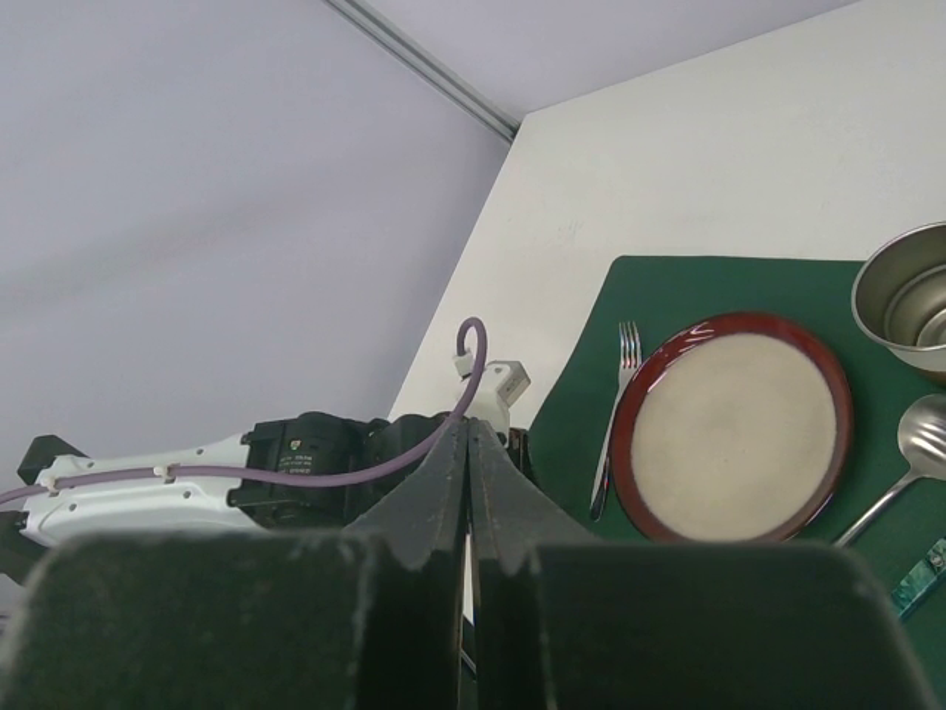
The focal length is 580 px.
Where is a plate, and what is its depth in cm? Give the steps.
Pixel: (733, 420)
Edge pixels: (614, 426), (852, 426)
Apparent size = 852 − 614 = 238 px
Real size ≈ 19.5 cm
Depth = focal length × real size / apparent size = 580 × 19.5 / 238 = 47.5 cm
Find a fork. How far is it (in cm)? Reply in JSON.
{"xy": [628, 339], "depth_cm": 58.3}
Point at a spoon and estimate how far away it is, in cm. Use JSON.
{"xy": [921, 432], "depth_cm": 33.8}
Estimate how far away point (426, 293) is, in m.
1.042
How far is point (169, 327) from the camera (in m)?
0.847
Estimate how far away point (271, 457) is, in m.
0.407
